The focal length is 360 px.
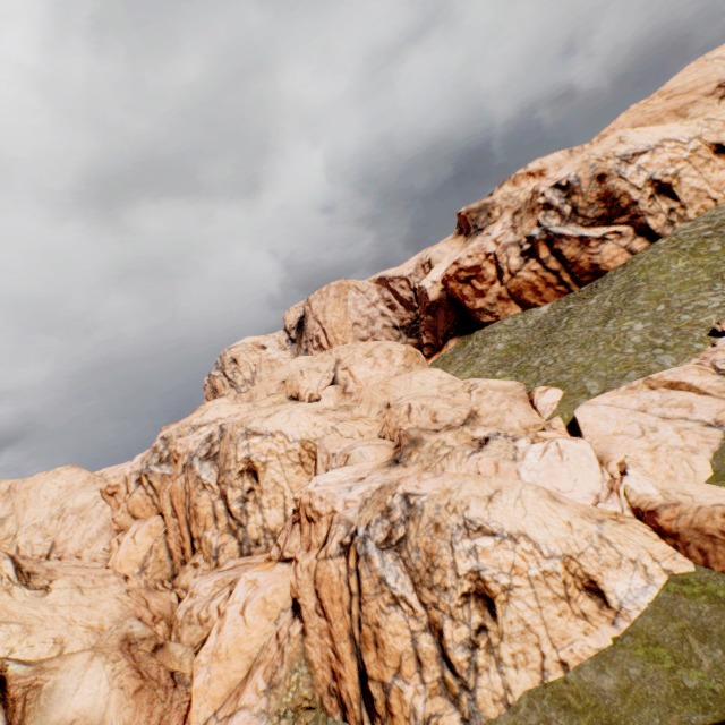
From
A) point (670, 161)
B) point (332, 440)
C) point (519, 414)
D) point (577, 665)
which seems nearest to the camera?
point (577, 665)

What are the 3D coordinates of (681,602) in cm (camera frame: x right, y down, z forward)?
(1188, 893, 1351)

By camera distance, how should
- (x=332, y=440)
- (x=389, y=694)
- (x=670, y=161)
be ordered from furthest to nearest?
(x=670, y=161)
(x=332, y=440)
(x=389, y=694)

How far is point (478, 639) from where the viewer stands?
1425 centimetres

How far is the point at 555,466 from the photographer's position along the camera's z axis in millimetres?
19781

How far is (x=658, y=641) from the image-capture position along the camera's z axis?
502 inches

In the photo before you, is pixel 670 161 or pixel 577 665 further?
pixel 670 161

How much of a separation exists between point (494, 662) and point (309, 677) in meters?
10.0

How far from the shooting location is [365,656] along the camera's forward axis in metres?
16.0

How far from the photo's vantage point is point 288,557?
2422 cm

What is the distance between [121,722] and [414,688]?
1328cm

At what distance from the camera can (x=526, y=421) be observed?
1087 inches

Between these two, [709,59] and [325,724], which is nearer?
[325,724]

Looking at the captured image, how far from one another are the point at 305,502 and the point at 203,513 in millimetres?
18699

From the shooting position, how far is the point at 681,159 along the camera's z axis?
40.9m

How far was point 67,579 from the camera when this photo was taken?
23.7 m

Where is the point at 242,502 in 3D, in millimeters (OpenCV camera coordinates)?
(-11395, 13339, 34562)

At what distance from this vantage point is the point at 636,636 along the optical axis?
43.6ft

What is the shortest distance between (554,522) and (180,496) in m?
37.7

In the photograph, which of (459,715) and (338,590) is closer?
(459,715)

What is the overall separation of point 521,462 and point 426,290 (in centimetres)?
4853

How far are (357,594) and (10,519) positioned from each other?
7247 cm

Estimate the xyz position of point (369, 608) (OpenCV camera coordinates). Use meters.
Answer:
(0.33, 10.96, 16.12)
